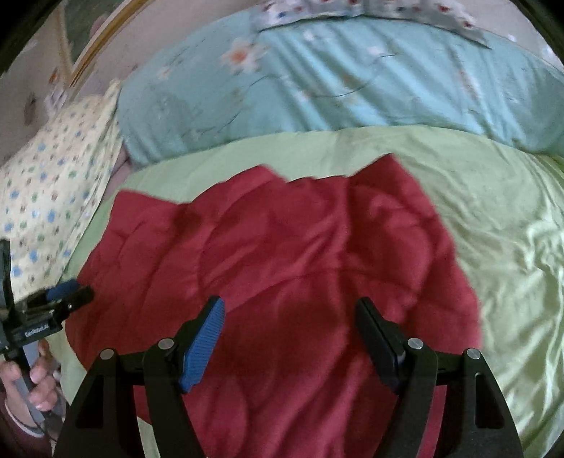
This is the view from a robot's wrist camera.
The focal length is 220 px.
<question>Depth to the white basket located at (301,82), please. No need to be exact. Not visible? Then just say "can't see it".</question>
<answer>can't see it</answer>
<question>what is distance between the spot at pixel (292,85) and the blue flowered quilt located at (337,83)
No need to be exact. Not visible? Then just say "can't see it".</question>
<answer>~0.10 meters.</answer>
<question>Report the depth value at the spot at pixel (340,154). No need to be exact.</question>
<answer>~0.43 meters.</answer>
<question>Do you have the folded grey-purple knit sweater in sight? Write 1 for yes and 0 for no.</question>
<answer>0</answer>
